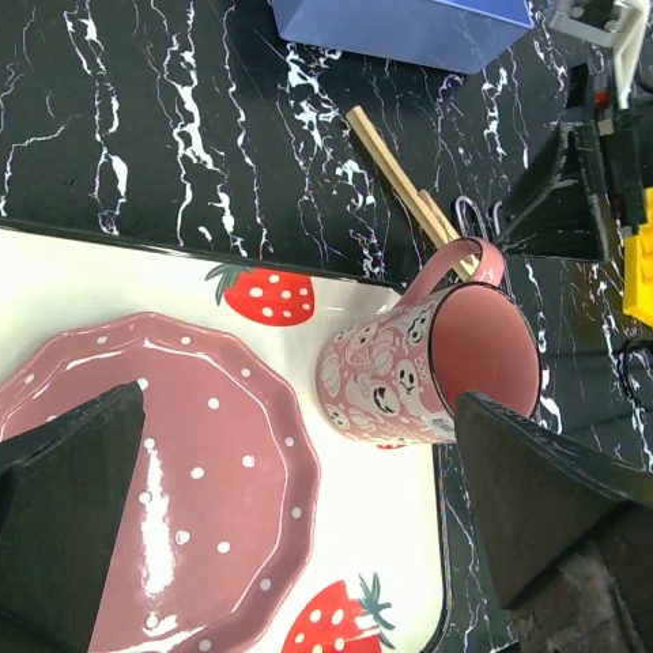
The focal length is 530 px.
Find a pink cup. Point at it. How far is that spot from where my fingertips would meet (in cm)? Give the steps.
Where the fingertips would meet: at (301, 400), depth ≈ 14.9 cm
Pink cup: at (392, 374), depth ≈ 29.0 cm
Ahead = object depth - fingertip depth = 29.0 - 14.9 = 14.1 cm
Right of the fingertips ≈ 4.8 cm
Down from the fingertips ≈ 0.4 cm
Distance = √(ahead² + right² + down²) = √(14.1² + 4.8² + 0.4²) = 14.9 cm
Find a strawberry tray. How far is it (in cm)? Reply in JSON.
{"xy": [11, 285], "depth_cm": 28.5}
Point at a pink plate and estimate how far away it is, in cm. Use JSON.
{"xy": [214, 544], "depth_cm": 30.2}
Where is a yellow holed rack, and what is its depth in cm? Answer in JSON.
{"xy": [652, 272], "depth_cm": 58.8}
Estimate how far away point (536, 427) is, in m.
0.112
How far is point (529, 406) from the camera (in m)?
0.296
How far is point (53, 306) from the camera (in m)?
0.294
